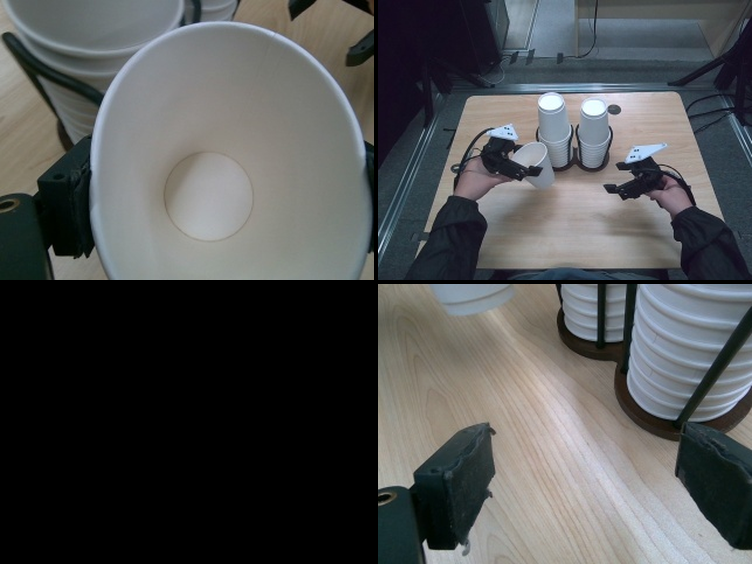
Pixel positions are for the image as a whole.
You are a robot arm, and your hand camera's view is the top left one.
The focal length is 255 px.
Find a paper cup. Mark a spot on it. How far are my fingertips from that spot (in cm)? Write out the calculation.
Where the fingertips would meet: pixel (214, 144), depth ≈ 11.2 cm
Paper cup: pixel (225, 175), depth ≈ 16.1 cm
Ahead = object depth - fingertip depth = 16.1 - 11.2 = 4.9 cm
Right of the fingertips ≈ 1.1 cm
Down from the fingertips ≈ 2.0 cm
Distance = √(ahead² + right² + down²) = √(4.9² + 1.1² + 2.0²) = 5.4 cm
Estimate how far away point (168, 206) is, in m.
0.15
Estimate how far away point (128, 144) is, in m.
0.09
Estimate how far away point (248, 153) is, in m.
0.14
